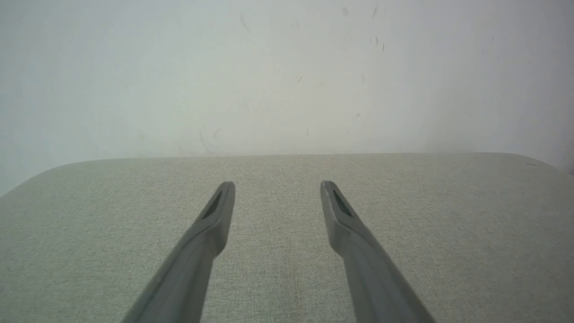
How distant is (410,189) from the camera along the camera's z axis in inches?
11.68

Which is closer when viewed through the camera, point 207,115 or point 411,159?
point 411,159

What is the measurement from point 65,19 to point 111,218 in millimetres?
427

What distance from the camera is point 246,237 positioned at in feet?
0.791

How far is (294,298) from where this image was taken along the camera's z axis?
7.22 inches

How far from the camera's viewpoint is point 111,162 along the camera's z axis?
16.67 inches

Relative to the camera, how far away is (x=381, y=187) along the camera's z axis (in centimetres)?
30.5

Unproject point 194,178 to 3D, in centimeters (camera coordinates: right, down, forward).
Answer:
(-14.7, 3.7, 35.6)

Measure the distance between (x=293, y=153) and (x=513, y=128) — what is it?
2.208 ft

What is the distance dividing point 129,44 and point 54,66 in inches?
6.93

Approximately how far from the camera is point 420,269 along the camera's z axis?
198 mm

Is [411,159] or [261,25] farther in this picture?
[261,25]

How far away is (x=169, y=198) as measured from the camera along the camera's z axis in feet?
1.022

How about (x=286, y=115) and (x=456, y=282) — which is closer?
(x=456, y=282)

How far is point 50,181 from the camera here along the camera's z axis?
0.361 m

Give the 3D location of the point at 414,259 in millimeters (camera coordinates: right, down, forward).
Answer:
(124, 99, 207)

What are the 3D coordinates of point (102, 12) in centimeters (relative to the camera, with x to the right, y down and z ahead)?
(-35.5, -28.1, 40.8)

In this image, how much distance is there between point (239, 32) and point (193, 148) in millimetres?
300

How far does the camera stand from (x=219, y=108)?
52.5cm

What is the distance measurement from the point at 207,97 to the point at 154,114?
0.135 meters

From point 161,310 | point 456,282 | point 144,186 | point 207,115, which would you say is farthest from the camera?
point 207,115

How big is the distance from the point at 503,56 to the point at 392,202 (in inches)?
22.69

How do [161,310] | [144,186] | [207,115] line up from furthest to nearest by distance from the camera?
[207,115], [144,186], [161,310]
